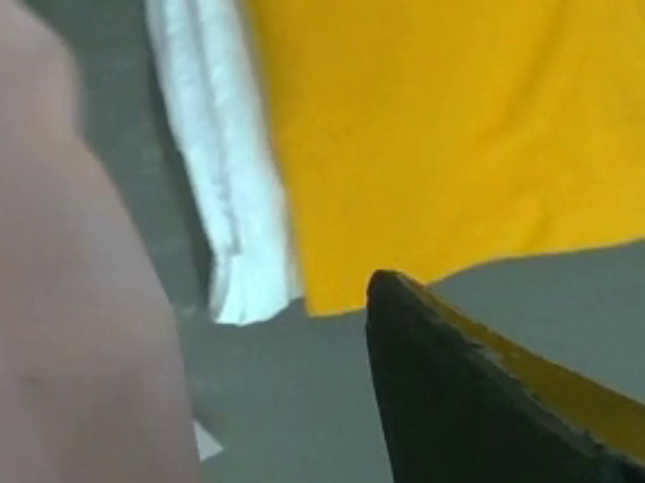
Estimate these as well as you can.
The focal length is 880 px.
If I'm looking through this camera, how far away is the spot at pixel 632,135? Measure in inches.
Its depth is about 13.0 in.
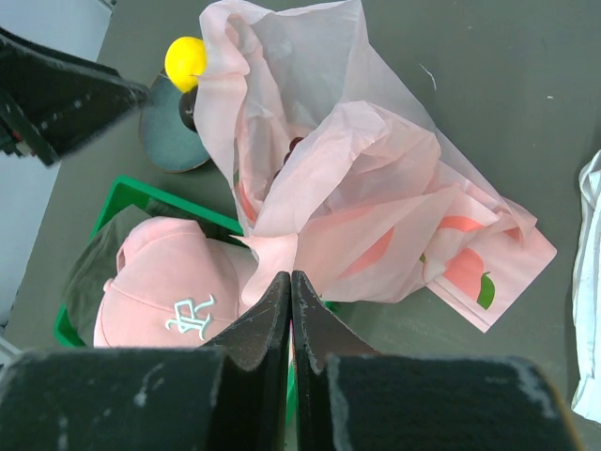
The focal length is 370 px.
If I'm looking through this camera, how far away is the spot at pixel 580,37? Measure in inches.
Its depth is about 13.7 in.
